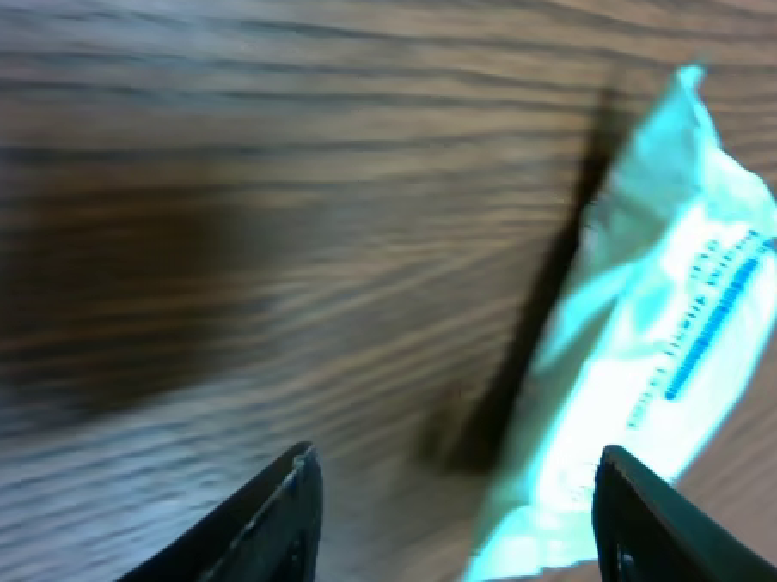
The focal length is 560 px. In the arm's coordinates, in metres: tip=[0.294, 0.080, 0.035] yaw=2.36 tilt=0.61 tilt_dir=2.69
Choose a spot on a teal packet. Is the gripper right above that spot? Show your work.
Teal packet: pixel (666, 342)
Going straight down, the gripper lands at: (359, 387)
Error right in the picture ≈ 0.060 m
Error up in the picture ≈ 0.010 m
Picture right, in the arm's axes = (cos(yaw), sin(yaw)) = (cos(2.36), sin(2.36)) = (-0.710, 0.704)
Picture up, in the arm's axes = (-sin(yaw), cos(yaw)) = (-0.704, -0.710)
Move = error right × picture right + error up × picture up = 0.060 × (-0.710, 0.704) + 0.010 × (-0.704, -0.710) = (-0.050, 0.035) m
New position = tip + move = (0.294, 0.080) + (-0.050, 0.035) = (0.244, 0.115) m
Distance to move = √((-0.050)² + 0.035²) = 0.061 m
Lined up (within 0.02 m)? 0.061 ≥ 0.02, so no
